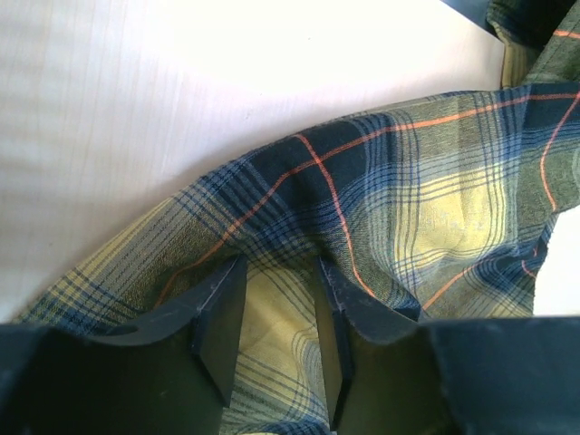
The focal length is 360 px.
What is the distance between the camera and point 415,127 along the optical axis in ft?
0.471

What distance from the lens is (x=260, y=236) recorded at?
134 mm

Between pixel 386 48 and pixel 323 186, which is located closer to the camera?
pixel 323 186

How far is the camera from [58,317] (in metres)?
0.119

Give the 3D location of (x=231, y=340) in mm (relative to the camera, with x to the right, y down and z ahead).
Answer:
(-21, 40, 120)

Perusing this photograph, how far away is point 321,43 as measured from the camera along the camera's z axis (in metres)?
0.152

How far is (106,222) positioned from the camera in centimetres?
12.5

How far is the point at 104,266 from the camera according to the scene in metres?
0.122

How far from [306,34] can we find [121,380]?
0.473 ft

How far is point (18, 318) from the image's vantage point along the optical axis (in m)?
0.117

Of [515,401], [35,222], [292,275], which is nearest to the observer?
[515,401]

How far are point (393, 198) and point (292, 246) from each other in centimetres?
4.6

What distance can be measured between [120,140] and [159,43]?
0.037 m

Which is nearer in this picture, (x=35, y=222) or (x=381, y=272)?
(x=35, y=222)

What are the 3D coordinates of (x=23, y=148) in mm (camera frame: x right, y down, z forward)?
(-86, -24, 112)

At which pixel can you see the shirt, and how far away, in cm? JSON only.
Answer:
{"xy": [435, 199], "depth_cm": 15.3}

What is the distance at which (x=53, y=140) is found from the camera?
115mm

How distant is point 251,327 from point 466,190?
0.112 metres
